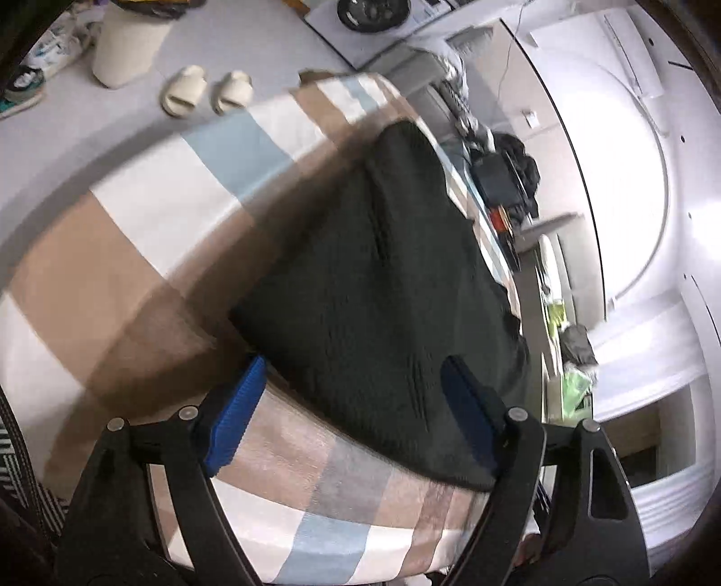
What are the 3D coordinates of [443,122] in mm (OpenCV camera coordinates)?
(627, -1118, 1601)

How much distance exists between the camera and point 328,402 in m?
0.149

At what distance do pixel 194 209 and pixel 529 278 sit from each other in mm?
1398

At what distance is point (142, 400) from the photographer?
10.3cm

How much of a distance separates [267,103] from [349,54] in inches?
84.42

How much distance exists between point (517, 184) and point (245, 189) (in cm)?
142.8

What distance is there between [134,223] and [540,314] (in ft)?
3.932

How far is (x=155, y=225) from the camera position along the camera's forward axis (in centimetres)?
13.1

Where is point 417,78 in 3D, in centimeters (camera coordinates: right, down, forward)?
(43.2, -138.1, 144.4)

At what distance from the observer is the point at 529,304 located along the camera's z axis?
1010 mm

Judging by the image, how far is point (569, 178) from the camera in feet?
6.662

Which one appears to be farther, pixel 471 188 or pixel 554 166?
pixel 554 166

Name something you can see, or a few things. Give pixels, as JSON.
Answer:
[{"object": "black textured knit garment", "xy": [397, 289]}]

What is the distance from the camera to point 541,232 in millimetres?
2485

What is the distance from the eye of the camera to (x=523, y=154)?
6.113ft

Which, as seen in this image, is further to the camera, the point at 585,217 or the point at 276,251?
the point at 585,217

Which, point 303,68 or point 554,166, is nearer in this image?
point 303,68

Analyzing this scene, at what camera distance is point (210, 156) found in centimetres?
16.8
